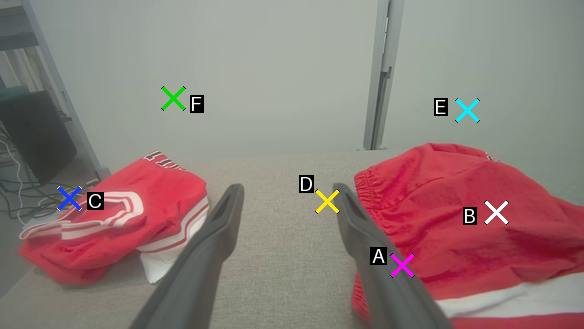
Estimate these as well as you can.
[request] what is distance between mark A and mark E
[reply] approximately 930 millimeters
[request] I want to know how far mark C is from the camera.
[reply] approximately 1081 millimeters
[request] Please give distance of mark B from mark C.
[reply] approximately 1581 millimeters
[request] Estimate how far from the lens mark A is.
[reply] approximately 64 millimeters
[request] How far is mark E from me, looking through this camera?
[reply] approximately 767 millimeters
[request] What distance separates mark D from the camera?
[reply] approximately 315 millimeters
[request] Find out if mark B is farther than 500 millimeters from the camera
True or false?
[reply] false
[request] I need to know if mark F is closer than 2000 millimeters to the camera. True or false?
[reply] true
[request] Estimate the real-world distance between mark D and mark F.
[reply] approximately 617 millimeters
